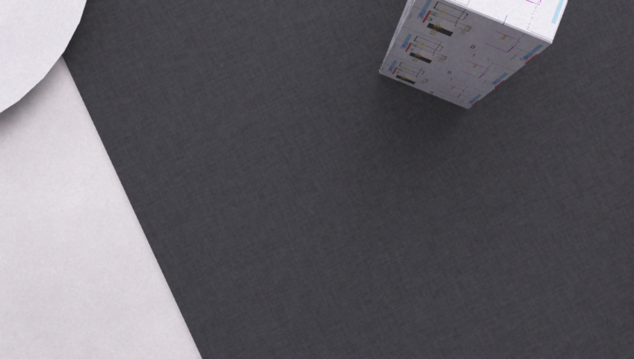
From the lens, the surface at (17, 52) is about 0.49 metres away.
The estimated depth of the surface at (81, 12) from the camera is 0.48 metres.
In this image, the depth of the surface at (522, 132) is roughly 0.51 metres.
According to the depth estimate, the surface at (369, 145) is 0.51 metres from the camera.
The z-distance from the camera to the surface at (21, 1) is 0.50 metres.
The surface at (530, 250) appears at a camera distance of 0.50 metres.
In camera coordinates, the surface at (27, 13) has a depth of 0.50 metres.
